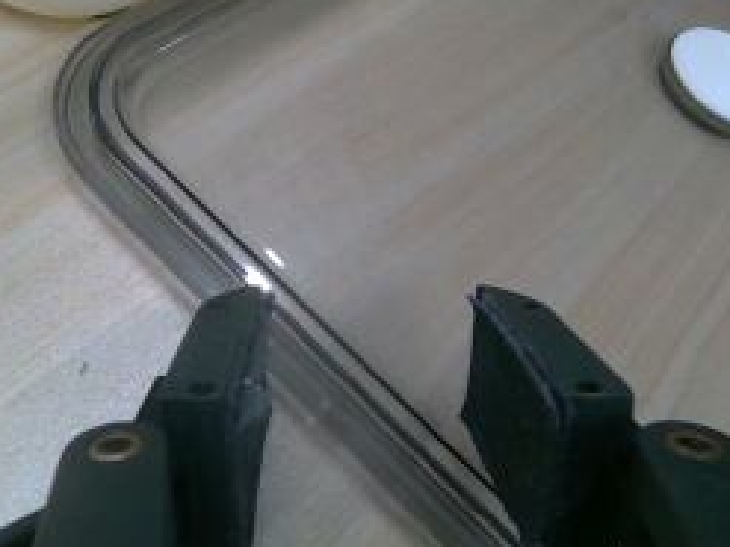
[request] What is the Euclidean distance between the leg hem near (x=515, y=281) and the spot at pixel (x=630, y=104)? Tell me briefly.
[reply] I don't see a leg hem.
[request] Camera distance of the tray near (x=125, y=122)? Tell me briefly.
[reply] It's 12.6 cm away.
